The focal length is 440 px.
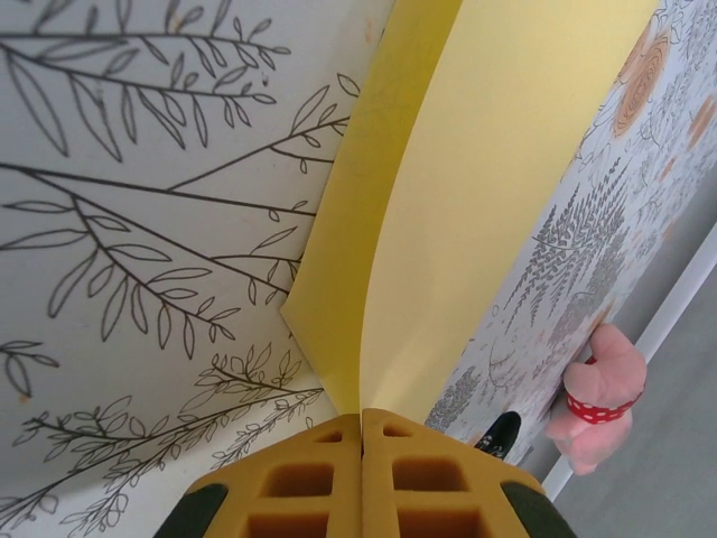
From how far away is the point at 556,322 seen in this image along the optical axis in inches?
11.77

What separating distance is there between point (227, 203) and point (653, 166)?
0.988 ft

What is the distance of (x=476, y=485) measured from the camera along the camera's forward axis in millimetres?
62

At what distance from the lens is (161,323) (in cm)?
6.8

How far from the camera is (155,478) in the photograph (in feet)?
0.278

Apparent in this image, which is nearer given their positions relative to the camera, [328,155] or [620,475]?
[328,155]

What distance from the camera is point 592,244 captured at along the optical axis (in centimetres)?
25.8

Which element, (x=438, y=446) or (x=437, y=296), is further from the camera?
(x=437, y=296)

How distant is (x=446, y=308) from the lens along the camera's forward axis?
11.8 centimetres

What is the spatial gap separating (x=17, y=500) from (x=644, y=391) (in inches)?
29.93

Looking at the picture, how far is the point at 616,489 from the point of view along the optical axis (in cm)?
65.8

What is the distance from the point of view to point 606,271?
1.132ft

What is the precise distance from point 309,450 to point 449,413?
0.159 meters

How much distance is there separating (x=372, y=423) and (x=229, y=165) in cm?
5.3

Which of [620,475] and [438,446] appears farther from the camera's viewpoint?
[620,475]

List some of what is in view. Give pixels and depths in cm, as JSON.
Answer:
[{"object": "table", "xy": [136, 281], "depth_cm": 6.1}]

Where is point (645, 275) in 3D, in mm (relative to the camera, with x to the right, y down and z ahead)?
(426, 9, 637)

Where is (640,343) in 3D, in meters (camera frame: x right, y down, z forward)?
(0.420, 0.109, 0.641)
